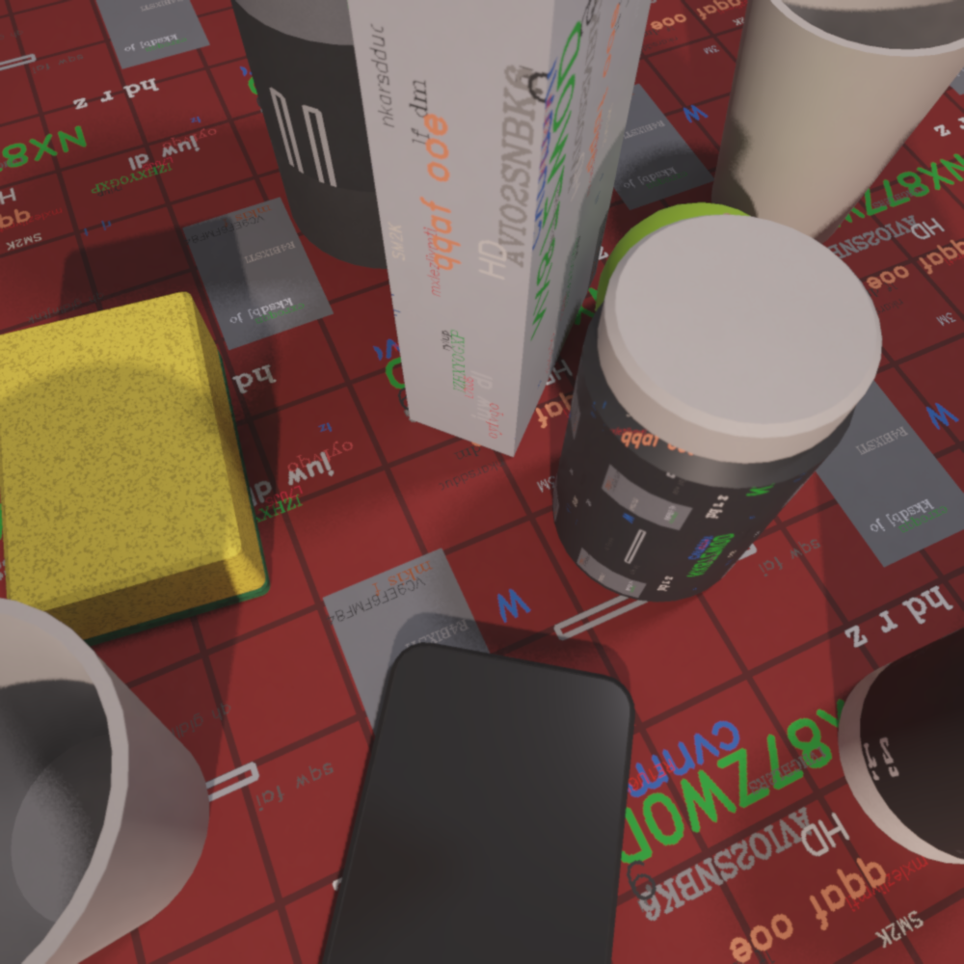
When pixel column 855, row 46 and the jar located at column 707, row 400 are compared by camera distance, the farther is pixel column 855, row 46.
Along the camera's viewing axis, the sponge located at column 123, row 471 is 23.0 centimetres out.
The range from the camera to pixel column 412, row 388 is 26.2 centimetres.
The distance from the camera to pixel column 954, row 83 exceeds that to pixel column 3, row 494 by 13.5 centimetres.
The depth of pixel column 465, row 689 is 23.3 centimetres.
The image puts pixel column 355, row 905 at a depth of 20.8 centimetres.
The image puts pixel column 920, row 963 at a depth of 21.1 centimetres.
